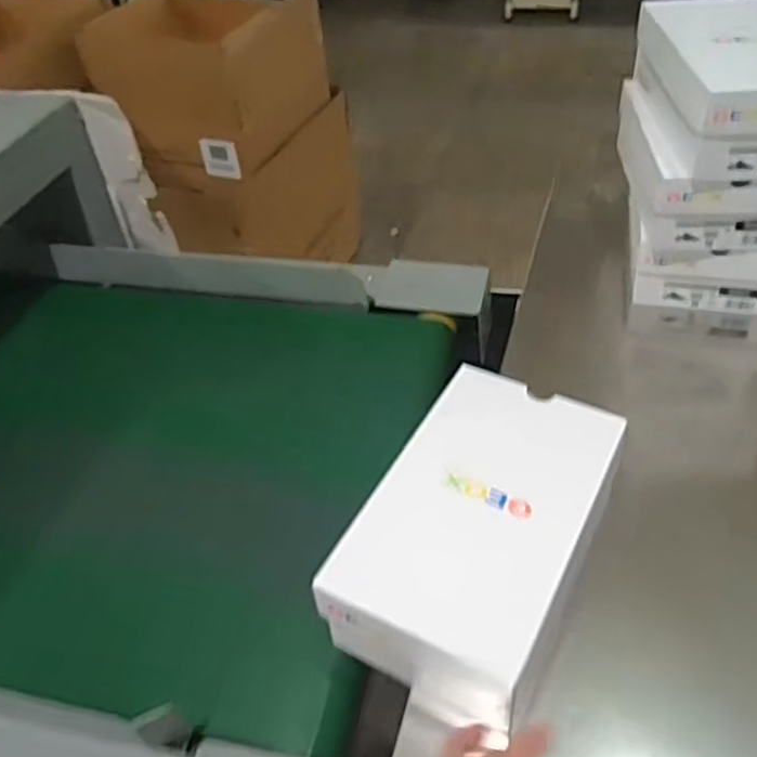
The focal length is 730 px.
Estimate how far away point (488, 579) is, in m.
0.640
